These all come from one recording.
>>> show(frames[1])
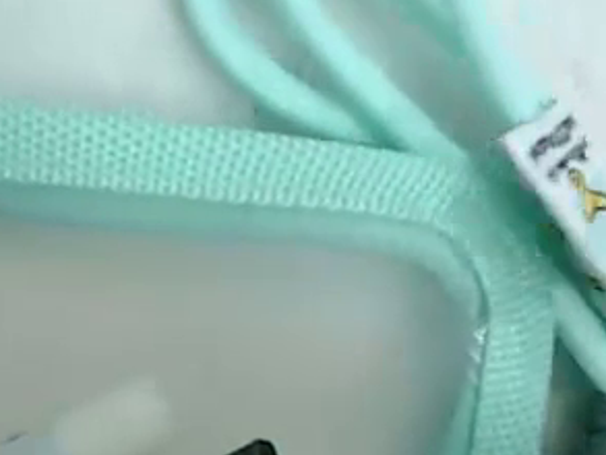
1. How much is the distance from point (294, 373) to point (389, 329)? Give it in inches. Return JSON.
{"result_in": 0.6}
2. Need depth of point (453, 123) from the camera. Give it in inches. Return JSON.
{"result_in": 5.6}
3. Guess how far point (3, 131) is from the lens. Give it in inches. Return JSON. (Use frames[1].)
{"result_in": 5.4}
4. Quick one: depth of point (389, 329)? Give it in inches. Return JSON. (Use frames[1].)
{"result_in": 5.5}
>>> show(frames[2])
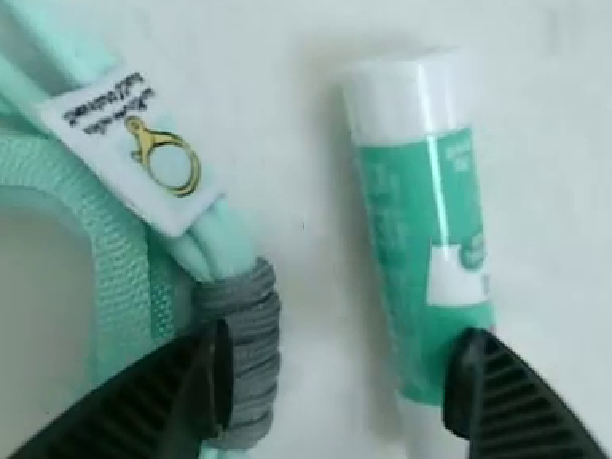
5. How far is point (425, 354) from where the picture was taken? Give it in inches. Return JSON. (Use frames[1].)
{"result_in": 5.5}
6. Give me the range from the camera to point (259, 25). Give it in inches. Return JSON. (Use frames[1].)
{"result_in": 5.6}
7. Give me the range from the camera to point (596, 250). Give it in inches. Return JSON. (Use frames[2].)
{"result_in": 5.8}
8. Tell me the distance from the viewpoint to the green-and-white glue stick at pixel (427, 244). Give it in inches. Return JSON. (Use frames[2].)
{"result_in": 5.2}
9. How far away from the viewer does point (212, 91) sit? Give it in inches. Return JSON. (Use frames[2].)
{"result_in": 5.4}
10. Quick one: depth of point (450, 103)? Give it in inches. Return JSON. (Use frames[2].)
{"result_in": 4.9}
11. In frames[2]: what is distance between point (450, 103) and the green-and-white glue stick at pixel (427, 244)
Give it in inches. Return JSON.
{"result_in": 1.0}
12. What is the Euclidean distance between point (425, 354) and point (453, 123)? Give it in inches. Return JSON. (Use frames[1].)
{"result_in": 1.4}
